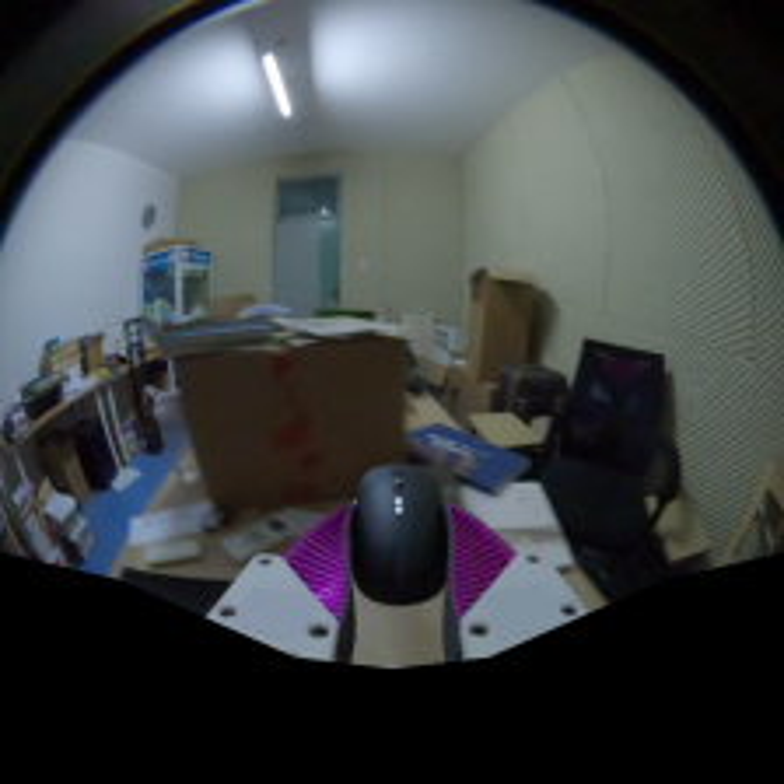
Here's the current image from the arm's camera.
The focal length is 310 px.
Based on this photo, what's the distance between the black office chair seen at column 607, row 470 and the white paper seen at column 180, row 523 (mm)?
About 1474 mm
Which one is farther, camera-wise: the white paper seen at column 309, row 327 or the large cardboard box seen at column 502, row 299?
The large cardboard box
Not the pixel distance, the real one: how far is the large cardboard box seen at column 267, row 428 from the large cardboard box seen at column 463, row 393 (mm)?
About 2162 mm
